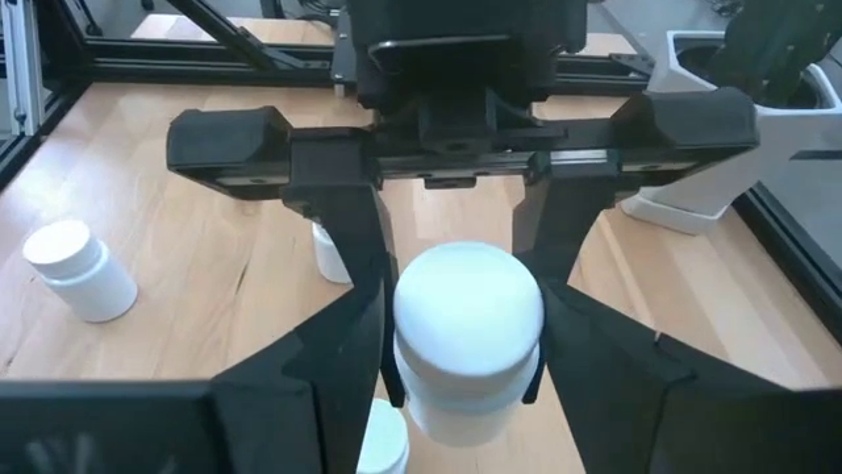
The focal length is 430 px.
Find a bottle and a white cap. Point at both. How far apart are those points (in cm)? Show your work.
Bottle: at (69, 256), depth ≈ 26.2 cm
White cap: at (384, 453), depth ≈ 20.3 cm
Gap across the image ≈ 22.0 cm
Depth gap = 26.2 - 20.3 = 5.9 cm
Total distance = sqrt(gap across the image^2 + depth gap^2) = sqrt(22.0^2 + 5.9^2) = 22.8 cm
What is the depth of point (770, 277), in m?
0.385
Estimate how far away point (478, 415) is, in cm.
11.3
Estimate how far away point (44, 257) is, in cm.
25.9
